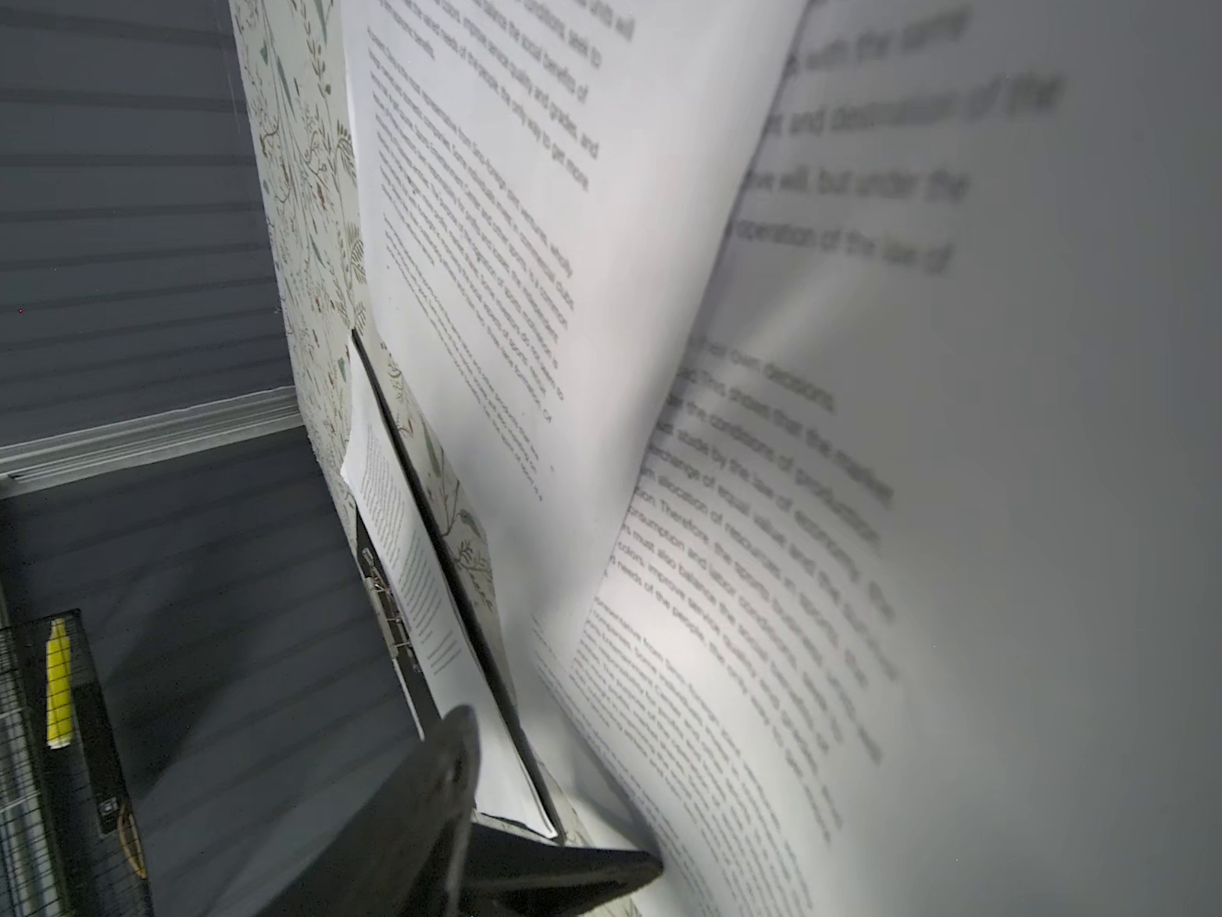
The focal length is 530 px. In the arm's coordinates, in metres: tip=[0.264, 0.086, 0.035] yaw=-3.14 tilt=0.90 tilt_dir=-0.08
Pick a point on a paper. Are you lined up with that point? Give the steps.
Paper: at (1002, 645)
Going straight down, the gripper lands at: (750, 658)
Error right in the image ~ 0.040 m
Error up in the image ~ 0.033 m
Image right, in the arm's axes = (cos(yaw), sin(yaw)) = (cos(-3.14), sin(-3.14)) = (-1.000, -0.002)
Image up, in the arm's axes = (-sin(yaw), cos(yaw)) = (0.002, -1.000)
Move = error right * image right + error up * image up = 0.040 * (-1.000, -0.002) + 0.033 * (0.002, -1.000) = (-0.040, -0.033) m
New position = tip + move = (0.264, 0.086) + (-0.040, -0.033) = (0.224, 0.053) m
Length of the move = sqrt((-0.040)**2 + (-0.033)**2) = 0.052 m
Lined up (within 0.02 m)? 0.052 >= 0.02, so no
